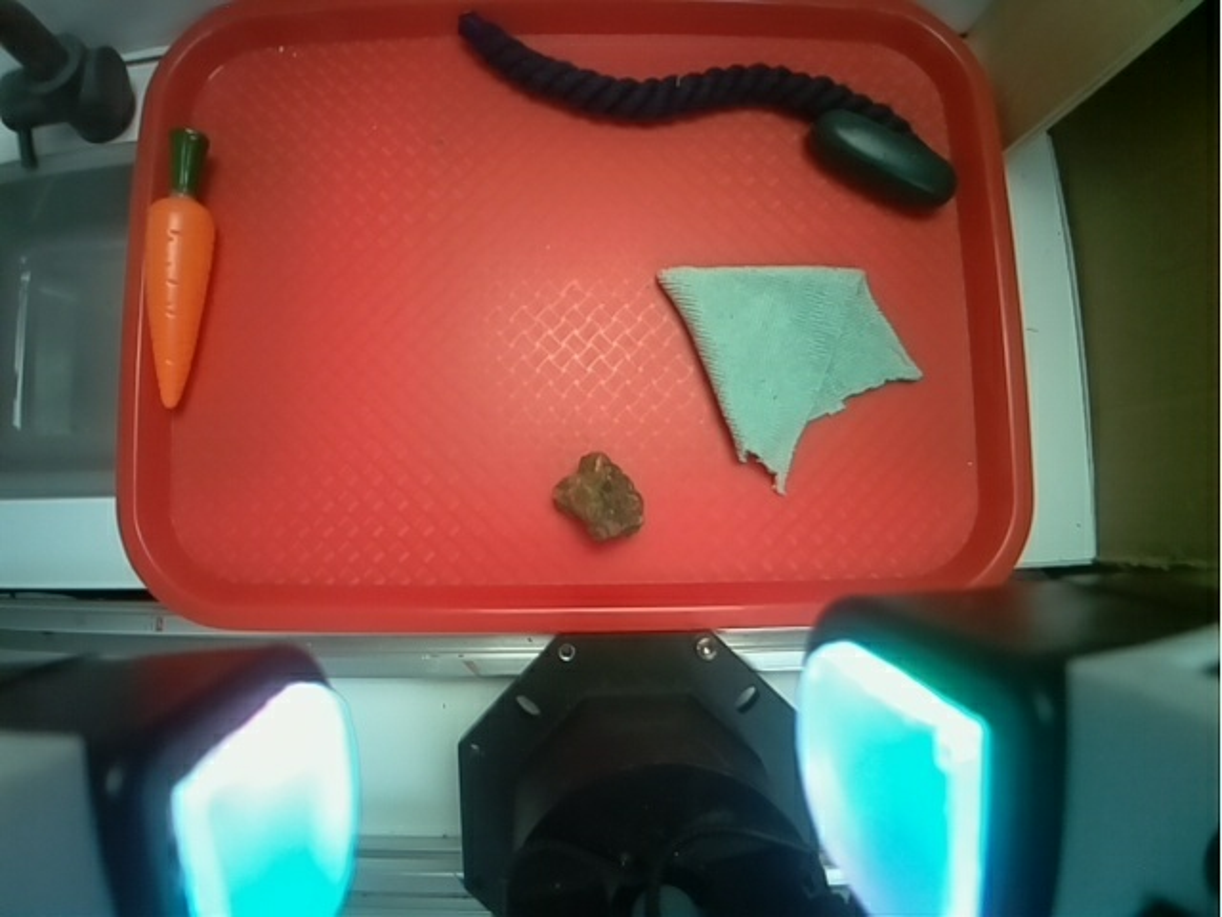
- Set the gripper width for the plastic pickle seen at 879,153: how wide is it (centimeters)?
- 2.7 centimeters.
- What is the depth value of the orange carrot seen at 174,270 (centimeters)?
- 26.9 centimeters.
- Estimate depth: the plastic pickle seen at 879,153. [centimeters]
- 27.5 centimeters.
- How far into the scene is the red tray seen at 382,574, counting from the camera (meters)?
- 0.280 meters.
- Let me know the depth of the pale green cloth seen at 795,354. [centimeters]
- 28.2 centimeters.
